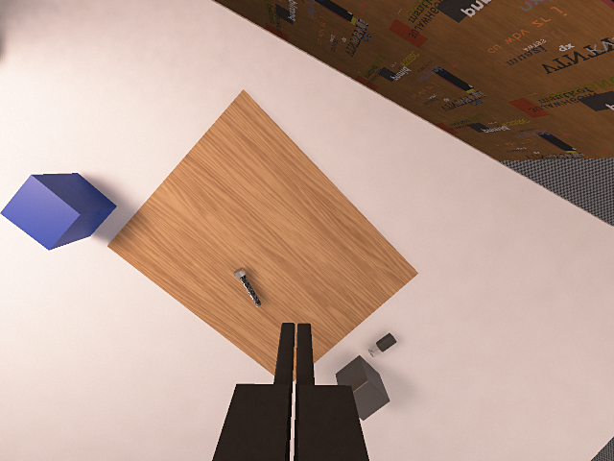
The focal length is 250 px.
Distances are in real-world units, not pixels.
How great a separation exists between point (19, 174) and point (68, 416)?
348 mm

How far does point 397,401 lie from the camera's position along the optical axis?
0.39 m

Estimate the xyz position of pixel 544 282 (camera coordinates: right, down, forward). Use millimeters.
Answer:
(328, 72, 351)

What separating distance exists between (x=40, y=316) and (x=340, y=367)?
0.41 metres

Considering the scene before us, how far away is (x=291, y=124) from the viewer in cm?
28.8

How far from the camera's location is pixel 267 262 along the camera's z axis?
12.84 inches

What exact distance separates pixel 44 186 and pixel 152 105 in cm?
13.0

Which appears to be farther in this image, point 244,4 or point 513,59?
point 244,4

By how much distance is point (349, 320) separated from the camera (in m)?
0.35

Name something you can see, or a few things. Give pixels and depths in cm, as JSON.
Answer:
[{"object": "plug", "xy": [382, 345], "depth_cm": 35.2}, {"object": "block", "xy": [364, 386], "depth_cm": 32.5}, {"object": "bolt", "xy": [247, 284], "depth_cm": 32.1}, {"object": "cube", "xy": [58, 208], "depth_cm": 24.9}]

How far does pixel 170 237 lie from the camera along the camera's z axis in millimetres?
313

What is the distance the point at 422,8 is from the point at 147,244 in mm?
598

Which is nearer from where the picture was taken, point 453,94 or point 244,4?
point 453,94

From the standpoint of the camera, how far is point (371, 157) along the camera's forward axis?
0.986ft

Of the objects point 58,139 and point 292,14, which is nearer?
point 58,139

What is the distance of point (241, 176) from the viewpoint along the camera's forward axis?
0.30 meters

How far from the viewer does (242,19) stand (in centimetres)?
26.2

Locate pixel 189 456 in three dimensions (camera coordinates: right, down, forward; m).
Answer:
(-0.186, 0.357, 0.403)
